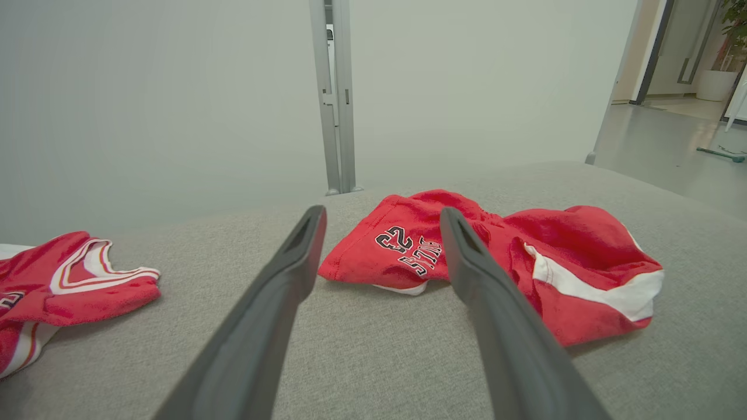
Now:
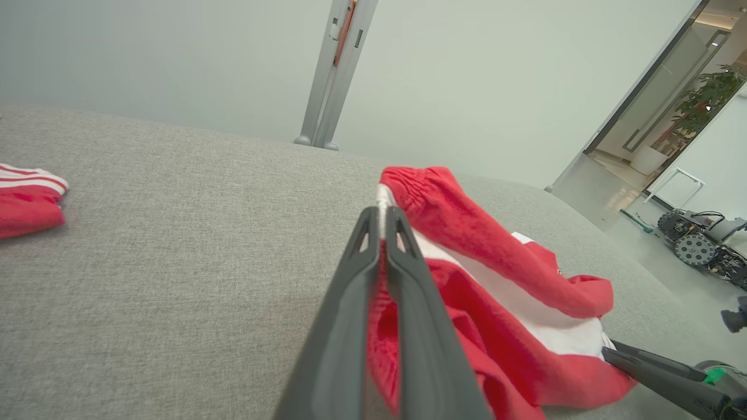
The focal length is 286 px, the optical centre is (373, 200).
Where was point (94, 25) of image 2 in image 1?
[157, 162]
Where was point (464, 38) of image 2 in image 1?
[437, 58]
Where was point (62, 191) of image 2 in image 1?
[156, 277]
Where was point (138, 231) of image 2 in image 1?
[206, 289]
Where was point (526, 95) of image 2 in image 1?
[521, 80]
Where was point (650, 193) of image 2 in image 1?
[729, 119]
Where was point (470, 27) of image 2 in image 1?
[438, 48]
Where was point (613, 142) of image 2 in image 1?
[664, 81]
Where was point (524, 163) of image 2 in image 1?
[551, 141]
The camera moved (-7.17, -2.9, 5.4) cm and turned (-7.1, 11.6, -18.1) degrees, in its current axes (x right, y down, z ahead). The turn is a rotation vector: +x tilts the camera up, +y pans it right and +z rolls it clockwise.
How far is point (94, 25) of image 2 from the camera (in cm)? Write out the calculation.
Match in image 1: (157, 162)
Lens distortion: too large to triangulate
Depth by eye ~ 43.9 cm
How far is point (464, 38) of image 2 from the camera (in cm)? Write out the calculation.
Match in image 1: (437, 58)
Lens distortion: small
With the camera's turn undone = (437, 58) rotated by (7.1, -11.6, 18.1) degrees = (428, 38)
Shift in x = 428 - 464 = -36 px
Pixels from centre = 428 - 373 = 55 px
Depth = (focal length * move right - pixels from centre * move ahead) / shift = (286 * (-7.17) - 55 * 5.4) / (-36) = (-2050.62 - 297) / (-36) = -2347.62 / (-36) = 65.2 cm
